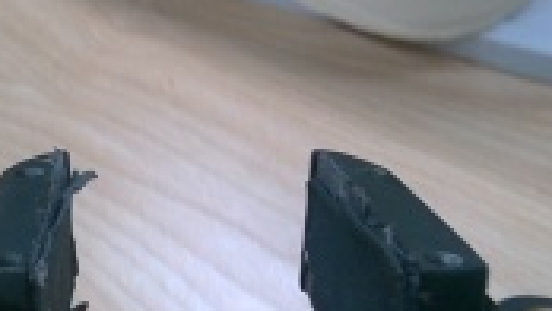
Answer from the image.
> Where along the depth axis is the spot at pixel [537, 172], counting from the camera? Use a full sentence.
The distance from the camera to the spot at pixel [537, 172] is 9 inches.
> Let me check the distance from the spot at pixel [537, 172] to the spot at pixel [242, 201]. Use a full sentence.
The 3D distance between the spot at pixel [537, 172] and the spot at pixel [242, 201] comes to 4 inches.
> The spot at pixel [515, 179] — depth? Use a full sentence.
Relative to the camera, the spot at pixel [515, 179] sits at a depth of 9 inches.
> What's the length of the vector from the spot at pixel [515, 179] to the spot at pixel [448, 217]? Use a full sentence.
A straight line from the spot at pixel [515, 179] to the spot at pixel [448, 217] would be 1 inch long.
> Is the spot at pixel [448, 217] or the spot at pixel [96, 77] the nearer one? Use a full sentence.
In this photo, of the spot at pixel [448, 217] and the spot at pixel [96, 77], the one closer to the camera is the spot at pixel [448, 217].
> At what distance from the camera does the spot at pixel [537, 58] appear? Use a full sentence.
Relative to the camera, the spot at pixel [537, 58] sits at a depth of 9 inches.
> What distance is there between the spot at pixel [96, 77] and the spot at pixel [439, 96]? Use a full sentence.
A string stretched from the spot at pixel [96, 77] to the spot at pixel [439, 96] would measure 5 inches.
